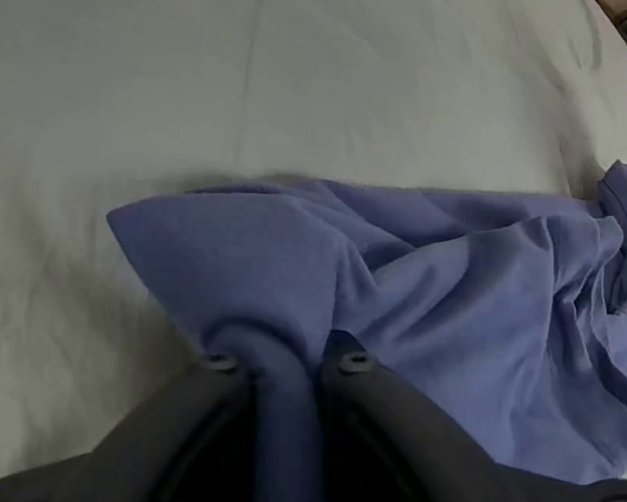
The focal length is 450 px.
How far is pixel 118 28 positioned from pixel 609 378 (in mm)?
293

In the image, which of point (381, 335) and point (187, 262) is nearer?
point (187, 262)

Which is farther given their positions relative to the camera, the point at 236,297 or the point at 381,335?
the point at 381,335

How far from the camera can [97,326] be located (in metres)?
0.11

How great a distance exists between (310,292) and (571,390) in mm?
173

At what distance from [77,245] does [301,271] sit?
62 millimetres

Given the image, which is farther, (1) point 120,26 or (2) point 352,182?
(2) point 352,182

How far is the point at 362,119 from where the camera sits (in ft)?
0.60

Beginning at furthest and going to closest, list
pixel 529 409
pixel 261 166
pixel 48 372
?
pixel 529 409
pixel 261 166
pixel 48 372

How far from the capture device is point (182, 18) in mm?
145

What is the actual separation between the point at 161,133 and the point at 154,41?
3.8 centimetres

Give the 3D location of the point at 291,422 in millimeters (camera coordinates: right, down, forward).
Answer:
(-4, 38, 94)

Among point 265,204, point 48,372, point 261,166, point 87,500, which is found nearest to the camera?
point 87,500

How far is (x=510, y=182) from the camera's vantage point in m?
0.23

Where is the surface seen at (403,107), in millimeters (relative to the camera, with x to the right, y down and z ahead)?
(43, -66, 199)

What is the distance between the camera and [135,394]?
11.1cm

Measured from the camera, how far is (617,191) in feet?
0.85

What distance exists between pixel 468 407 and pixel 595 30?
60.4 cm

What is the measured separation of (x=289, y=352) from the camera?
10.7 cm

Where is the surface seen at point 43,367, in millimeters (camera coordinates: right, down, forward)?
(-67, 33, 100)

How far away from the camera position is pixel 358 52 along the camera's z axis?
0.19 metres

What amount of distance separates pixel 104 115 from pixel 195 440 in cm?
9.9

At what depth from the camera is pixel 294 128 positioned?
161 mm
